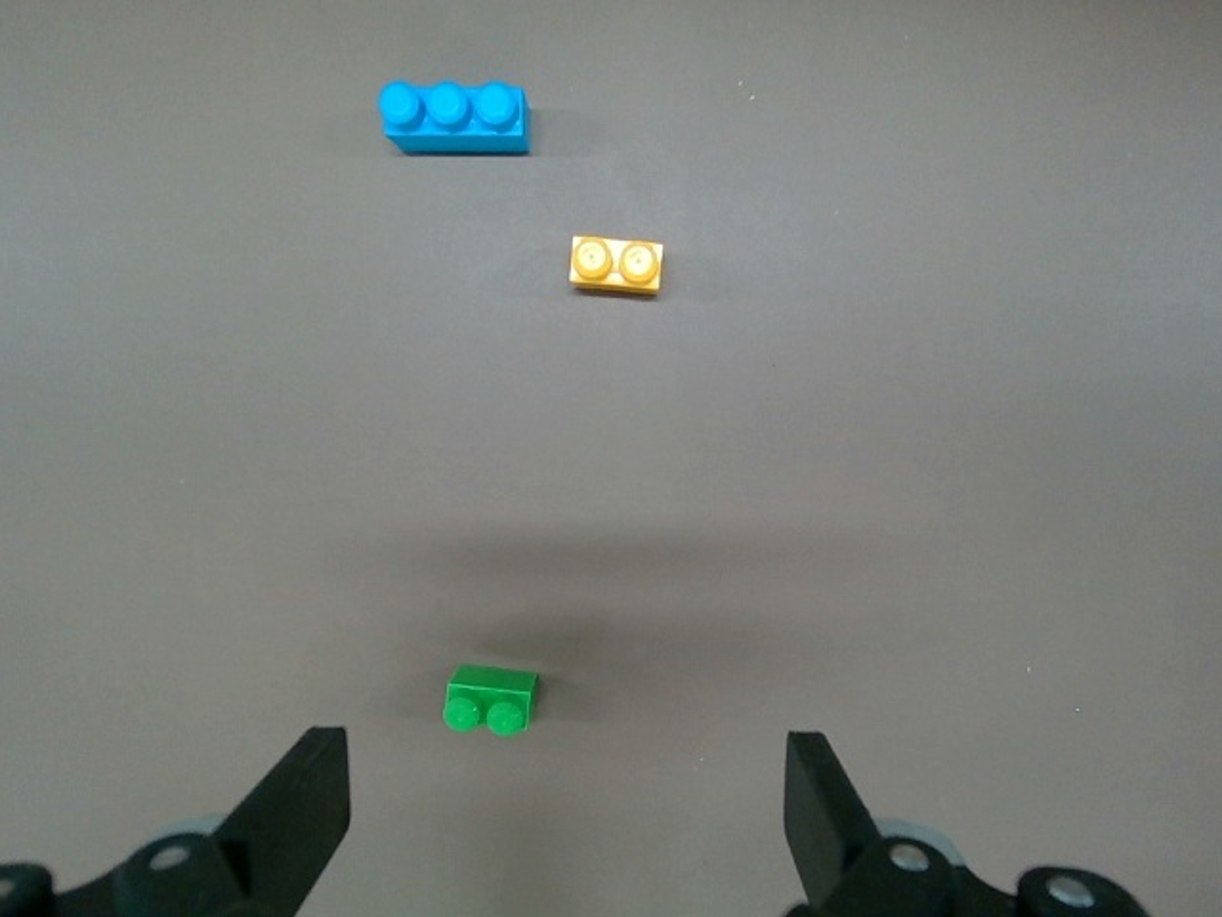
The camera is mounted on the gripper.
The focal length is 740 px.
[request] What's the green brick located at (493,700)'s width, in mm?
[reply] 64 mm wide.
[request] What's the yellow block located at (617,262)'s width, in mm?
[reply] 36 mm wide.
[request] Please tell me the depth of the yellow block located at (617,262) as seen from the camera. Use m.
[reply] It's about 0.498 m away.
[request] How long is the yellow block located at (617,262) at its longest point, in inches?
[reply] It comes to about 2.5 in.
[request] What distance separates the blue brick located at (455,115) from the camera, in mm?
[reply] That's 478 mm.
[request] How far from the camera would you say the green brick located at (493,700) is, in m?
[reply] Depth: 0.545 m.
